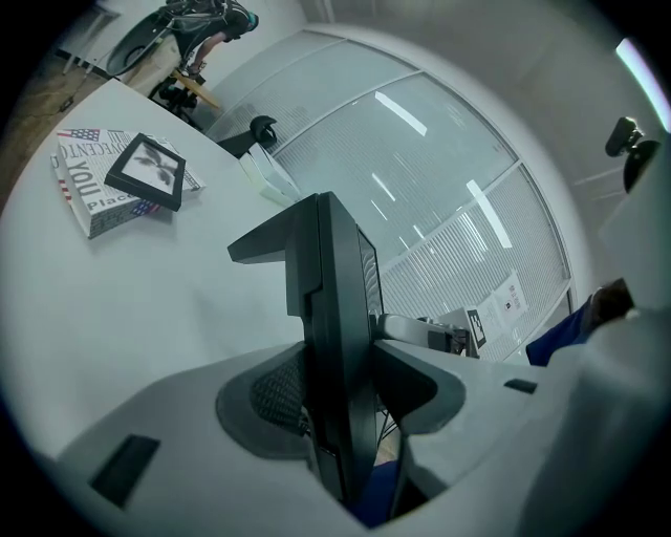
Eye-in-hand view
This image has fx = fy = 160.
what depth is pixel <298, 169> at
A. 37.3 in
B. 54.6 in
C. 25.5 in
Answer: A.
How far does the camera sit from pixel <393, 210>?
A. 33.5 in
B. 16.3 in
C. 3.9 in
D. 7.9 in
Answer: A.
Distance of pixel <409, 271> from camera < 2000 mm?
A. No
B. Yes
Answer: B.
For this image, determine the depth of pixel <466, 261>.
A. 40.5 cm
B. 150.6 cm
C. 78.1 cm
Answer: C.
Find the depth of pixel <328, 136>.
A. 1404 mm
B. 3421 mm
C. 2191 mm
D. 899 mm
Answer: D.
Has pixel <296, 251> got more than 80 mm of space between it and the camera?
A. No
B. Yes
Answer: B.
